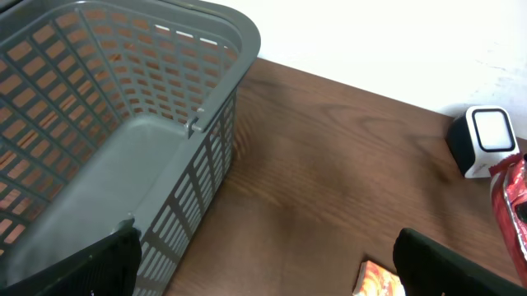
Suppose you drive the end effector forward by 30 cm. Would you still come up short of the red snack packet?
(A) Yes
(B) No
B
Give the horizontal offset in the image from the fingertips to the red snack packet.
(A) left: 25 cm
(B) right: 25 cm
B
